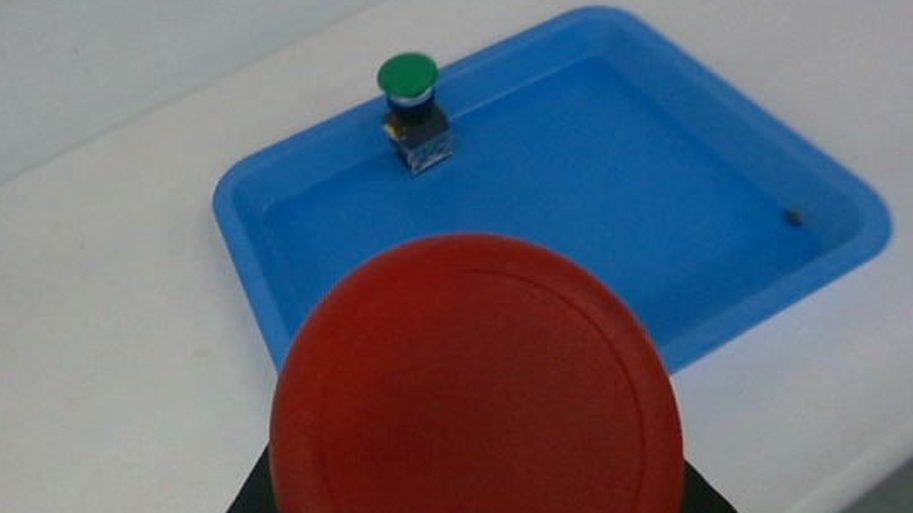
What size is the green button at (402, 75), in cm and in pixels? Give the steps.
Real span: about 3.7 cm
Edge pixels: (378, 75), (437, 75)
Span in the image = 437 - 378 = 59 px
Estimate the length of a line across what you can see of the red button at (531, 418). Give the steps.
Real span: about 3.8 cm
Edge pixels: (271, 418), (678, 418)
Span in the image = 678 - 271 = 407 px
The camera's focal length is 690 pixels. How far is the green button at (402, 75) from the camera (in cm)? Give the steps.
Depth = focal length * real span / span in the image = 690 * 3.7 / 59 = 43.3 cm
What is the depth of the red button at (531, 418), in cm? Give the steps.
Depth = focal length * real span / span in the image = 690 * 3.8 / 407 = 6.4 cm
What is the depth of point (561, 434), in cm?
6.1
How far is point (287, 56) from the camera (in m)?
0.594
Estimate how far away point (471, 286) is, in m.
0.066
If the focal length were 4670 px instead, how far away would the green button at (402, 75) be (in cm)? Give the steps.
Depth = focal length * real span / span in the image = 4670 * 3.7 / 59 = 292.9 cm
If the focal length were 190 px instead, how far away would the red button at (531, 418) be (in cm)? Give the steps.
Depth = focal length * real span / span in the image = 190 * 3.8 / 407 = 1.8 cm
